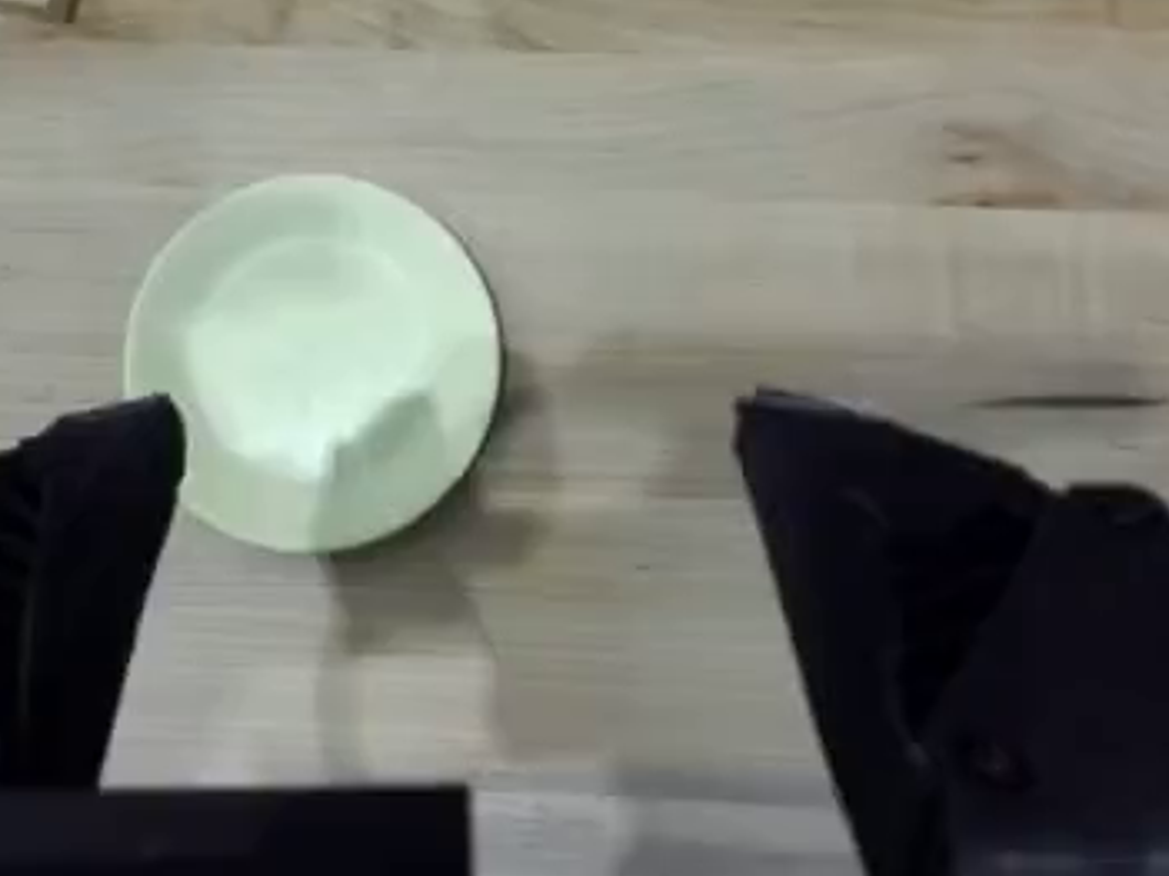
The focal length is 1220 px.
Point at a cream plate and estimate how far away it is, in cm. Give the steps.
Pixel: (321, 358)
Endpoints: (232, 190), (402, 530)
Size in pixels = sqrt((402 - 232)**2 + (530 - 190)**2) = 380 px
Real size ~ 11.6 cm
Depth = focal length * real size / size in pixels = 1220 * 11.6 / 380 = 37.2 cm
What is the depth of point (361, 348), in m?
0.37
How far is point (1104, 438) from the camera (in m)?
0.36
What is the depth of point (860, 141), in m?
0.37
